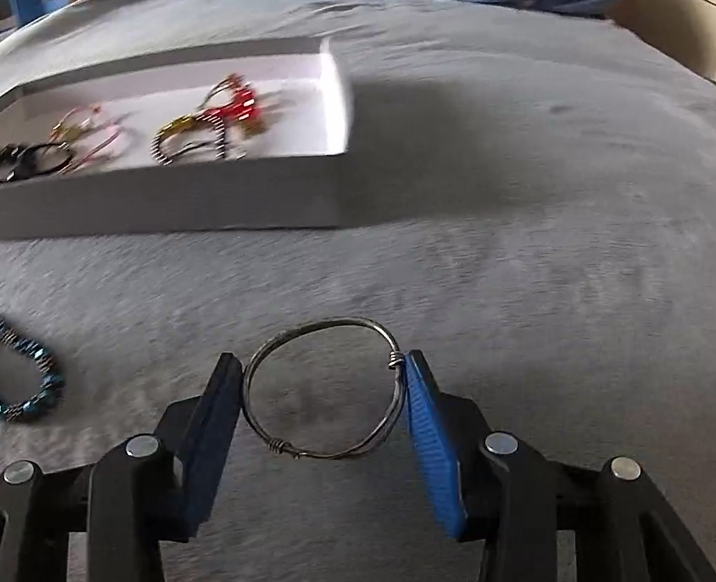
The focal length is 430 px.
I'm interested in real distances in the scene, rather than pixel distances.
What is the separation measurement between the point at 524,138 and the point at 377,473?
0.242m

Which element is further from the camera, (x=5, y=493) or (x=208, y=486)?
(x=208, y=486)

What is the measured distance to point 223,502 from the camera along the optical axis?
0.106m

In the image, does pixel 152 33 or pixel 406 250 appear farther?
pixel 152 33

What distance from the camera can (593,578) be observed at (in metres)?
0.056

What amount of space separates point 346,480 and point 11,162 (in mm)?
312

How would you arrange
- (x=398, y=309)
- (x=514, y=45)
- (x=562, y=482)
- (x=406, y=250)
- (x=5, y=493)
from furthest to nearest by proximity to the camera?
(x=514, y=45) > (x=406, y=250) > (x=398, y=309) > (x=562, y=482) > (x=5, y=493)

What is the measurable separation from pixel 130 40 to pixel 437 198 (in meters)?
0.528

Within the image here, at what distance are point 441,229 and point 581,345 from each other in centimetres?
8.2

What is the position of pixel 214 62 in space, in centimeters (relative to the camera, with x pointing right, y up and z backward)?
(-11.1, 18.0, -29.0)

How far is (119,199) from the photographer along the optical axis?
0.164 metres

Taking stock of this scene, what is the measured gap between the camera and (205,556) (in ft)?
0.309

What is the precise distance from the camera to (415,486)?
11.3cm

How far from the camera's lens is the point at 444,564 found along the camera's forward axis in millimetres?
96

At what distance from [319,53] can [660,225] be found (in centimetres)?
27.0

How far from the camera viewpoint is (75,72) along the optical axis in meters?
0.271

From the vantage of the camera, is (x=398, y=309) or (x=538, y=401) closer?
(x=538, y=401)

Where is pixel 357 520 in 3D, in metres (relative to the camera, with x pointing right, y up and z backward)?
(0.001, -0.063, -0.106)

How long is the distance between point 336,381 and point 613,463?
3.53 inches

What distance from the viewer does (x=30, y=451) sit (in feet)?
0.345

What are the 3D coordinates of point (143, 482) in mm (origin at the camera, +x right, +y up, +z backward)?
(-38, -36, -66)

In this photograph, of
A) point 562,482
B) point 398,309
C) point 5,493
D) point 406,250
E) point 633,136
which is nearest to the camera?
point 5,493

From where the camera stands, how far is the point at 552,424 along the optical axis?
0.127m
